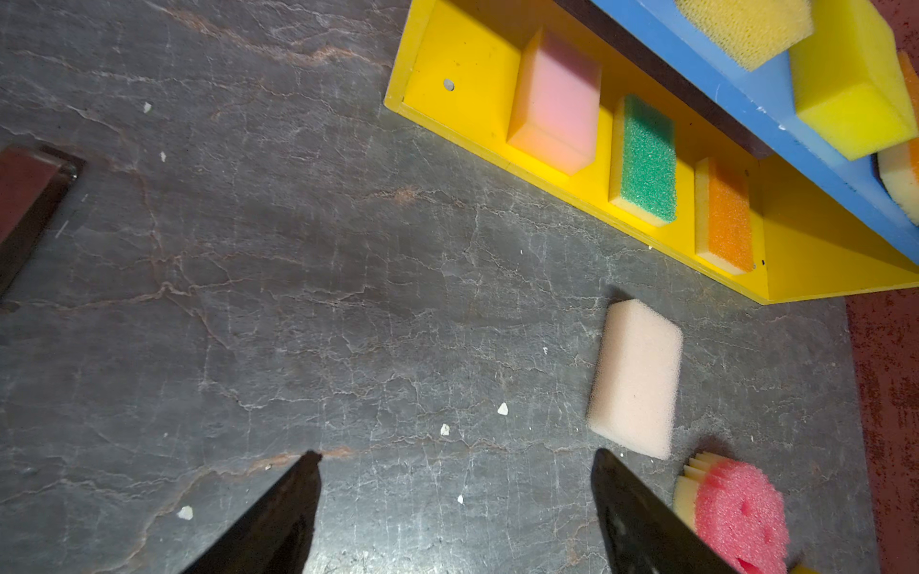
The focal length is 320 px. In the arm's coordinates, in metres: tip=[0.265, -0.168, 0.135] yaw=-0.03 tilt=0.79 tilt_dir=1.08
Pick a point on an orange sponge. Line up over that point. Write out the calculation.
Orange sponge: at (722, 198)
Going straight down, the gripper lands at: (371, 414)
Error right in the picture ≈ 0.380 m
Error up in the picture ≈ 0.201 m
Picture right, in the arm's axes = (cos(yaw), sin(yaw)) = (cos(-0.03), sin(-0.03)) = (1.000, -0.030)
Picture up, in the arm's axes = (-sin(yaw), cos(yaw)) = (0.030, 1.000)
Move = error right × picture right + error up × picture up = 0.380 × (1.000, -0.030) + 0.201 × (0.030, 1.000) = (0.386, 0.190) m
Goal = tip + move = (0.265, -0.168) + (0.386, 0.190) = (0.651, 0.022) m
Length of the move = √(0.386² + 0.190²) = 0.430 m
Lined up before moving (within 0.02 m)? 0.430 ≥ 0.02, so no
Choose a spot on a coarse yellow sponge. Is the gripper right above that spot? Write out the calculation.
Coarse yellow sponge: at (754, 28)
Going straight down, the gripper lands at: (371, 414)
Error right in the picture ≈ 0.155 m
Error up in the picture ≈ 0.186 m
Picture right, in the arm's axes = (cos(yaw), sin(yaw)) = (cos(-0.03), sin(-0.03)) = (1.000, -0.030)
Picture up, in the arm's axes = (-sin(yaw), cos(yaw)) = (0.030, 1.000)
Move = error right × picture right + error up × picture up = 0.155 × (1.000, -0.030) + 0.186 × (0.030, 1.000) = (0.161, 0.181) m
Goal = tip + move = (0.265, -0.168) + (0.161, 0.181) = (0.426, 0.013) m
Length of the move = √(0.161² + 0.181²) = 0.242 m
Lined up (within 0.02 m)? 0.242 ≥ 0.02, so no
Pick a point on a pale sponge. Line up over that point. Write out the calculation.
Pale sponge: at (633, 395)
Going straight down, the gripper lands at: (371, 414)
Error right in the picture ≈ 0.206 m
Error up in the picture ≈ 0.004 m
Picture right, in the arm's axes = (cos(yaw), sin(yaw)) = (cos(-0.03), sin(-0.03)) = (1.000, -0.030)
Picture up, in the arm's axes = (-sin(yaw), cos(yaw)) = (0.030, 1.000)
Move = error right × picture right + error up × picture up = 0.206 × (1.000, -0.030) + 0.004 × (0.030, 1.000) = (0.206, -0.002) m
Goal = tip + move = (0.265, -0.168) + (0.206, -0.002) = (0.471, -0.170) m
Length of the move = √(0.206² + (-0.002)²) = 0.206 m
Lined up before moving (within 0.02 m)? 0.206 ≥ 0.02, so no
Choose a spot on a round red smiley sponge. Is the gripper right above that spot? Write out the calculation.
Round red smiley sponge: at (729, 505)
Going straight down, the gripper lands at: (371, 414)
Error right in the picture ≈ 0.294 m
Error up in the picture ≈ -0.081 m
Picture right, in the arm's axes = (cos(yaw), sin(yaw)) = (cos(-0.03), sin(-0.03)) = (1.000, -0.030)
Picture up, in the arm's axes = (-sin(yaw), cos(yaw)) = (0.030, 1.000)
Move = error right × picture right + error up × picture up = 0.294 × (1.000, -0.030) + (-0.081) × (0.030, 1.000) = (0.292, -0.090) m
Goal = tip + move = (0.265, -0.168) + (0.292, -0.090) = (0.557, -0.258) m
Length of the move = √(0.292² + (-0.090)²) = 0.306 m
Lined up (within 0.02 m)? 0.306 ≥ 0.02, so no
